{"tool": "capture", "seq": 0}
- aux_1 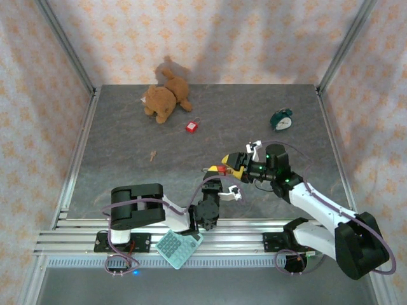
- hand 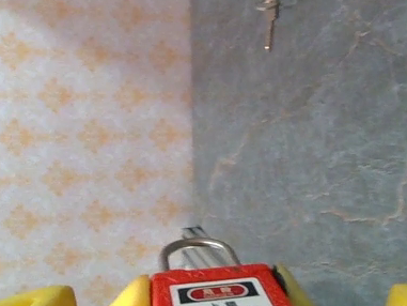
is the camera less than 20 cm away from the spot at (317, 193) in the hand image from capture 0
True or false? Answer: False
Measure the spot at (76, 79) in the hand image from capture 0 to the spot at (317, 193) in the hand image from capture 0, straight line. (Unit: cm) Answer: 51.7
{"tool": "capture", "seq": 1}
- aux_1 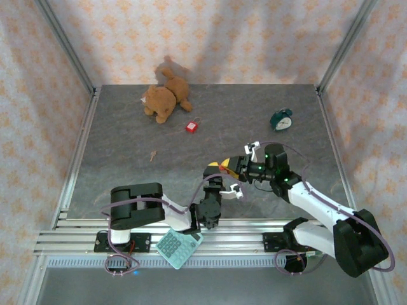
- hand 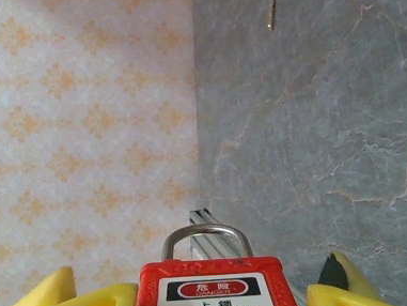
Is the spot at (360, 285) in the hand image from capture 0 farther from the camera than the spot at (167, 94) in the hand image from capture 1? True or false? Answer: False
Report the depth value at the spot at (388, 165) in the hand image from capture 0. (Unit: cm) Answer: 25.8
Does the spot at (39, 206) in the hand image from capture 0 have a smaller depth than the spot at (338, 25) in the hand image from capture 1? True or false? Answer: False
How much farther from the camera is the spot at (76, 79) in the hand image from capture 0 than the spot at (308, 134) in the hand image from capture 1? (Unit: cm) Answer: 37.1
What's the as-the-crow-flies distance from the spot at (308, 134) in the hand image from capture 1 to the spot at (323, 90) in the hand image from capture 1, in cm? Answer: 4.4
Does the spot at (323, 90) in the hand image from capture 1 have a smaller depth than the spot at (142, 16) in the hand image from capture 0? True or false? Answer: True
